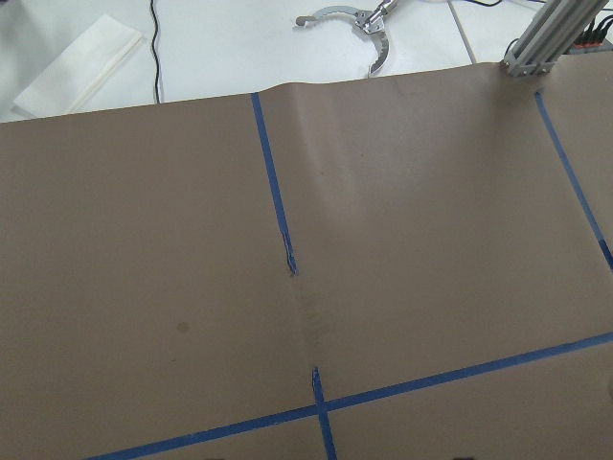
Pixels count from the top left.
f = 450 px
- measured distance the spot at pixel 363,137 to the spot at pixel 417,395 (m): 0.323
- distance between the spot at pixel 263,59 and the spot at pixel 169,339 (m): 0.490
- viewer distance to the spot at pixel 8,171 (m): 0.526
